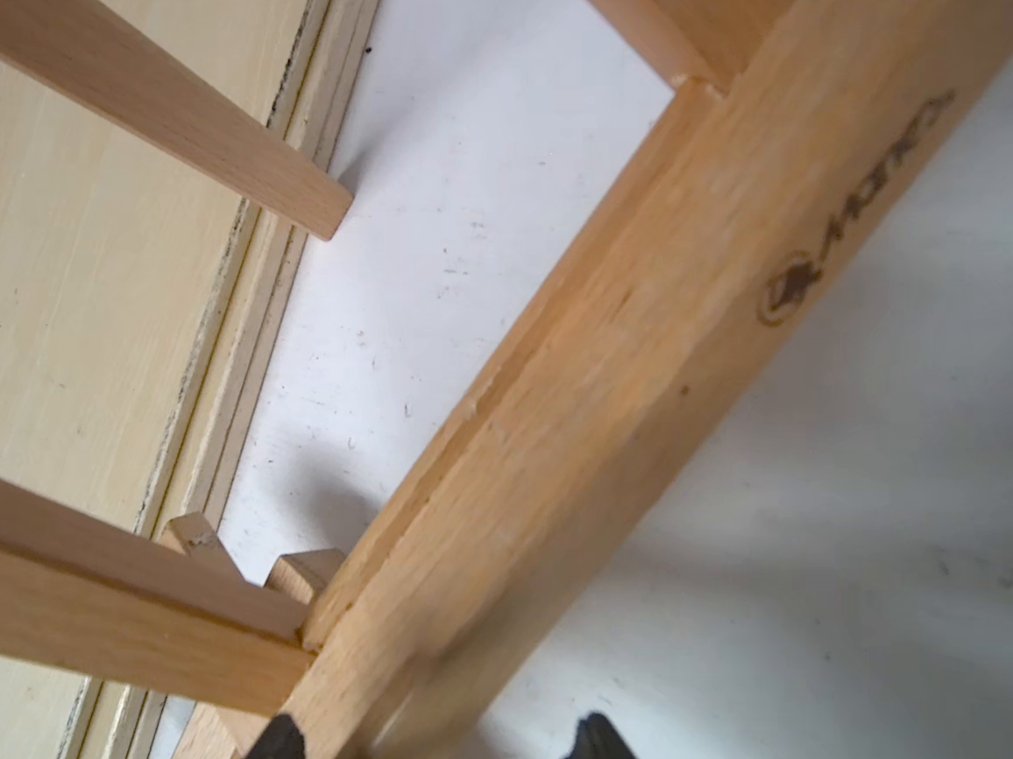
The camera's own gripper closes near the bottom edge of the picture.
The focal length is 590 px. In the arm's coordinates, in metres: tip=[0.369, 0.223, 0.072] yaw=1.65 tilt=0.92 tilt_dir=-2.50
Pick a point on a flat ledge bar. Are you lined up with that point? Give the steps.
Flat ledge bar: pixel (693, 299)
Where the gripper would land if lowered straight down: (463, 737)
Error right in the image ≈ 0.045 m
Error up in the image ≈ 0.061 m
Image right, in the arm's axes = (cos(yaw), sin(yaw)) = (cos(1.65), sin(1.65)) = (-0.079, 0.997)
Image up, in the arm's axes = (-sin(yaw), cos(yaw)) = (-0.997, -0.079)
Move = error right × image right + error up × image up = 0.045 × (-0.079, 0.997) + 0.061 × (-0.997, -0.079) = (-0.064, 0.040) m
Goal = tip + move = (0.369, 0.223) + (-0.064, 0.040) = (0.305, 0.263) m
Length of the move = √((-0.064)² + 0.040²) = 0.075 m
Lined up (within 0.02 m)? 0.075 ≥ 0.02, so no
